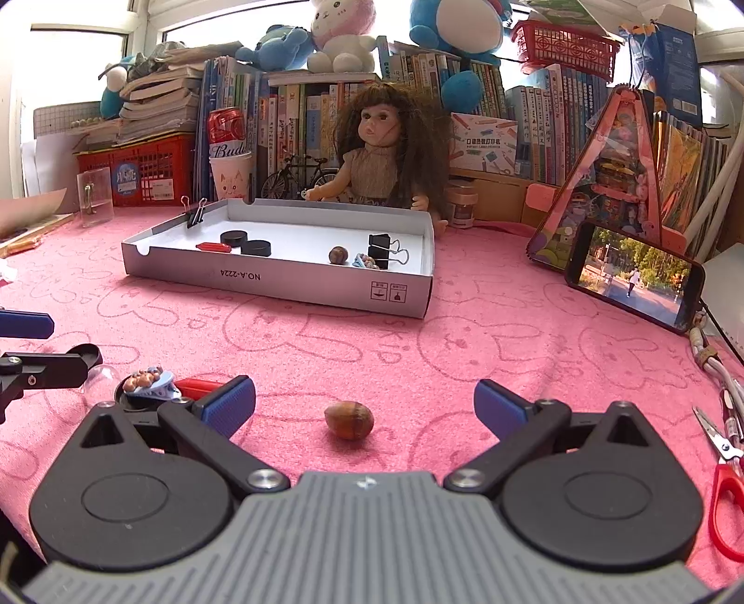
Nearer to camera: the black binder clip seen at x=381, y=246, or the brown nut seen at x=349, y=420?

The brown nut

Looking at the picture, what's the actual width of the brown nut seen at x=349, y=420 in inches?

About 0.9 inches

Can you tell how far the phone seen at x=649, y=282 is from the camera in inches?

About 11.1 inches

